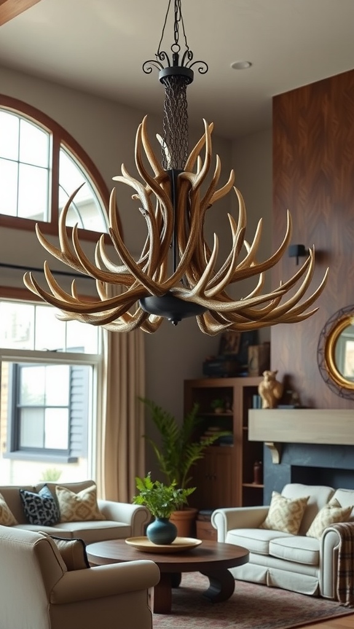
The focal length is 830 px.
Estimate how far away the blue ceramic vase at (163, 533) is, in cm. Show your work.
Edge pixels: (146, 531), (177, 531)
Real size ≈ 23.5 cm
Apparent size = 177 - 146 = 31 px
Depth = focal length · real size / apparent size = 830 · 23.5 / 31 = 629.2 cm
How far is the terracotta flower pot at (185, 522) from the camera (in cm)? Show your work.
Edge pixels: (184, 508), (184, 537)
Real size ≈ 29.5 cm
Apparent size = 537 - 508 = 29 px
Depth = focal length · real size / apparent size = 830 · 29.5 / 29 = 844.3 cm
